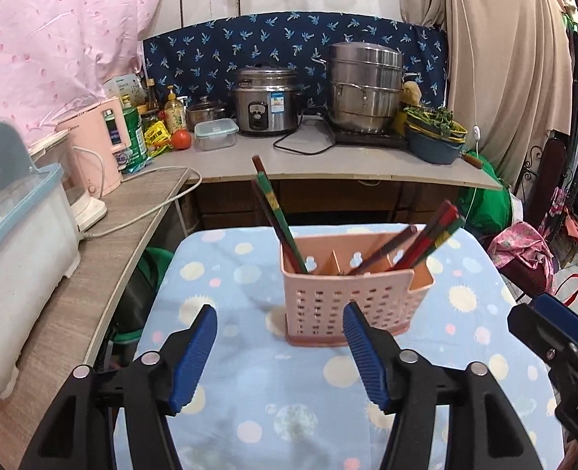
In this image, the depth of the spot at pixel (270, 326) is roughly 14.0 in.
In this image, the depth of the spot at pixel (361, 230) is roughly 20.6 in.
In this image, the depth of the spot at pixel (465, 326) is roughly 12.7 in.
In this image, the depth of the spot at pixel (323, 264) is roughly 12.3 in.
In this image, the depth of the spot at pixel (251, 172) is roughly 26.5 in.
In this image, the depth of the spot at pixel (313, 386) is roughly 11.1 in.
